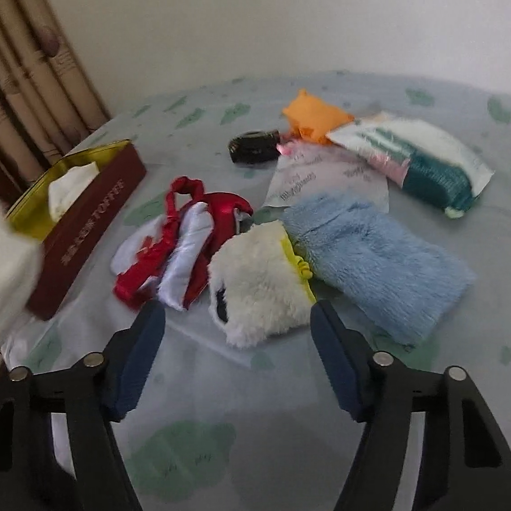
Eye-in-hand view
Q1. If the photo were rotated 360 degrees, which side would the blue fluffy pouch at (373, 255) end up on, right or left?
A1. Right.

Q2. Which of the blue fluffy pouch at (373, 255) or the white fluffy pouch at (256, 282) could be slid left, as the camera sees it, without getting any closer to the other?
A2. The white fluffy pouch.

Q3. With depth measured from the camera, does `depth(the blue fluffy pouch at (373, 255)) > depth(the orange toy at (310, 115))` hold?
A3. No.

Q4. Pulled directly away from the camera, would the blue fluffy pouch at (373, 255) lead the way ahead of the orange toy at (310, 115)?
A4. No.

